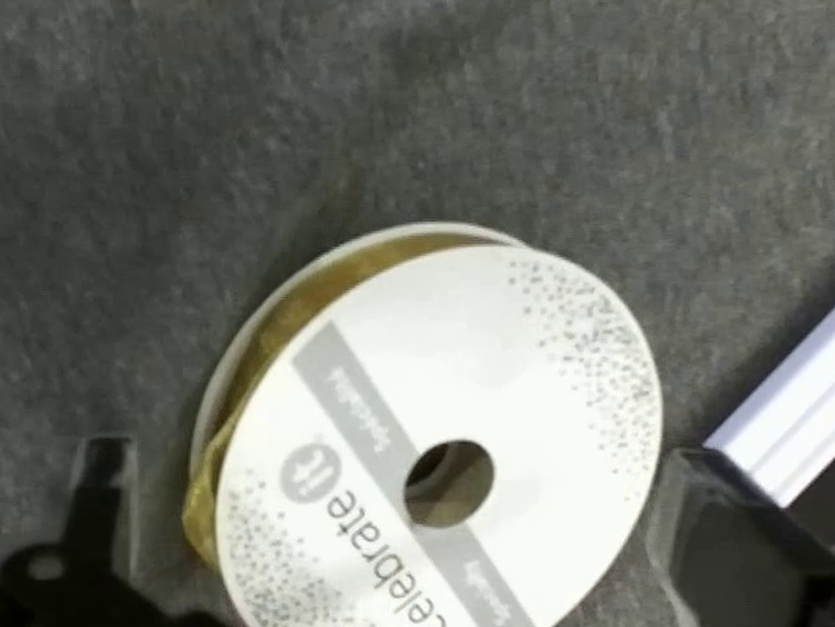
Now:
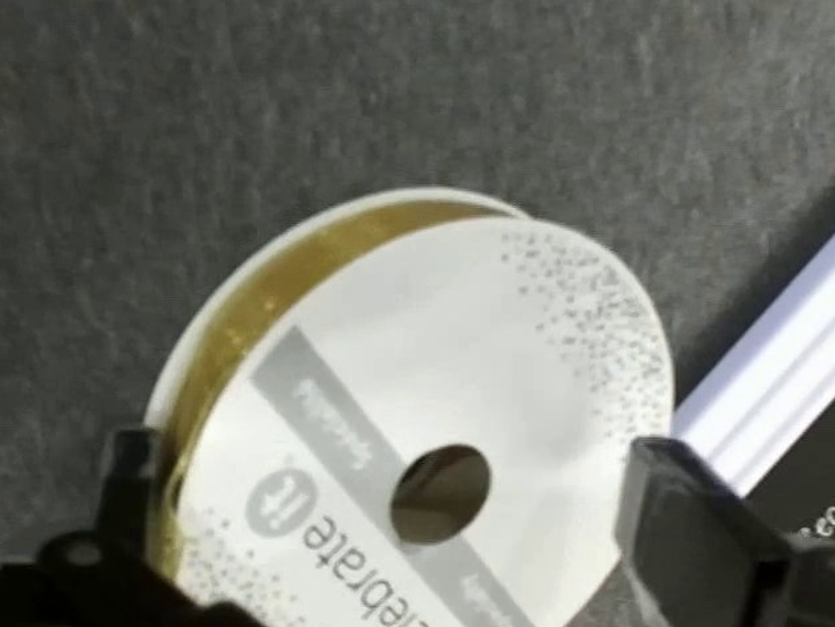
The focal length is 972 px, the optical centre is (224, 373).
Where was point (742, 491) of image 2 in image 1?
[783, 503]
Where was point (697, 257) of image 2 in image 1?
[730, 298]
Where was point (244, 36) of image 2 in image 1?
[317, 120]
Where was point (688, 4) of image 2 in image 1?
[702, 84]
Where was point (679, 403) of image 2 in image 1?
[718, 422]
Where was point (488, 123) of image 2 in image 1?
[524, 184]
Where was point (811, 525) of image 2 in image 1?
out of view
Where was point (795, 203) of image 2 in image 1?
[824, 251]
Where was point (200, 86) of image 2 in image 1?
[283, 158]
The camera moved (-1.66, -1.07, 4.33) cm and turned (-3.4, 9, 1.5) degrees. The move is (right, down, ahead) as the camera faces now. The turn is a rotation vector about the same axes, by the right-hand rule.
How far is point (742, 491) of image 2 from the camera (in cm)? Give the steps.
Match in image 1: (783, 503)
Lens distortion: small
Without the rotation = (783, 503) rotated by (3.4, -9, -1.5) degrees = (595, 426)
Disparity in x = 595 - 742 = -147 px
Pixels from centre = 595 - 224 = 371 px
Depth = (focal length * move right - pixels from centre * move ahead) / disparity = (972 * (-1.66) - 371 * 4.33) / (-147) = (-1613.52 - 1606.43) / (-147) = -3219.95 / (-147) = 21.9 cm
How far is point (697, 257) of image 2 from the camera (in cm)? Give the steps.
Match in image 1: (730, 298)
Lens distortion: small
Without the rotation = (730, 298) rotated by (3.4, -9, -1.5) degrees = (549, 236)
Disparity in x = 549 - 697 = -148 px
Pixels from centre = 549 - 224 = 325 px
Depth = (focal length * move right - pixels from centre * move ahead) / disparity = (972 * (-1.66) - 325 * 4.33) / (-148) = (-1613.52 - 1407.25) / (-148) = -3020.77 / (-148) = 20.4 cm
